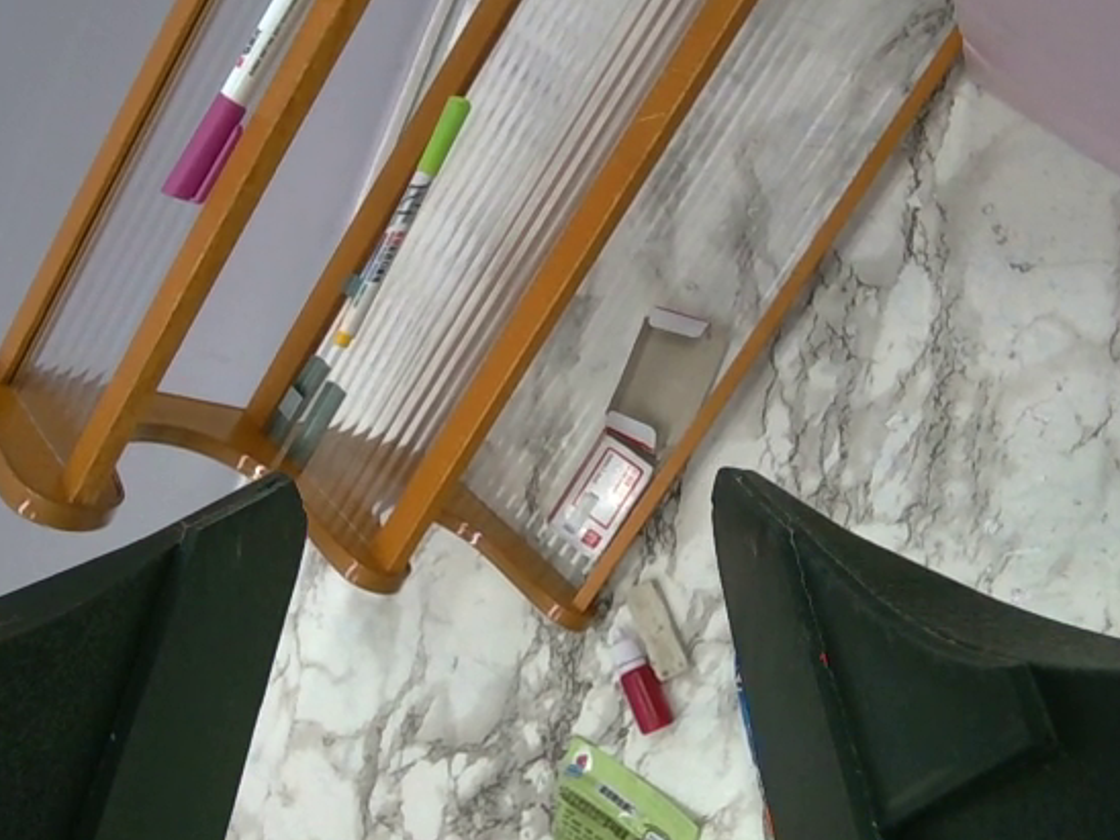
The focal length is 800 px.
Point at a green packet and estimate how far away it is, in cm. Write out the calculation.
Pixel: (612, 820)
Edges: (557, 801), (680, 807)
Span in the image = √((680 - 557)² + (807 - 801)²) = 123 px
Physical span ≈ 7.3 cm
Distance from the camera = focal length × physical span / span in the image = 800 × 7.3 / 123 = 47.5 cm
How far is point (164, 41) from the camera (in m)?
0.32
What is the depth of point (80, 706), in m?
0.08
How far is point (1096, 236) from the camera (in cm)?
38.9
